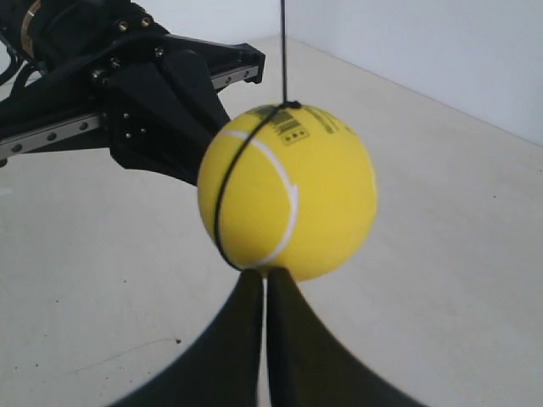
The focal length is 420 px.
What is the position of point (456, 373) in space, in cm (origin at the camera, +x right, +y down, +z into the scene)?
(12.3, 12.4, 27.9)

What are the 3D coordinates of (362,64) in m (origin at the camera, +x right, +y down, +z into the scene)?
(0.174, -0.230, 0.793)

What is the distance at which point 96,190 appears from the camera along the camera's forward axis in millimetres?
462

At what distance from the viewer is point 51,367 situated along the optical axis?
28.4 centimetres

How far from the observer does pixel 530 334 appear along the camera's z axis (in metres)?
0.305

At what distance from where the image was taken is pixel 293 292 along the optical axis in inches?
3.94

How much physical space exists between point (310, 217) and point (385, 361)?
21.8cm

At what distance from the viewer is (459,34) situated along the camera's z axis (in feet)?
1.950

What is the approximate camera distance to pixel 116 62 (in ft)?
0.589

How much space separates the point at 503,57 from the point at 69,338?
0.580 metres

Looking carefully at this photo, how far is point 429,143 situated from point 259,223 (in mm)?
495

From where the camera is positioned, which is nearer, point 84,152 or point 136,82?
point 136,82

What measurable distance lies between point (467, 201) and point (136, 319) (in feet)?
1.128

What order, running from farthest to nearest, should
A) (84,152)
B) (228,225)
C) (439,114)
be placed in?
(439,114)
(84,152)
(228,225)

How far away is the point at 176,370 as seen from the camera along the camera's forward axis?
0.069m

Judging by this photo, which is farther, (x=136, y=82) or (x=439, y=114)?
(x=439, y=114)

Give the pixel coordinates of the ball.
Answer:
[288,192]

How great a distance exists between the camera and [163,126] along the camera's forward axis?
0.172 metres
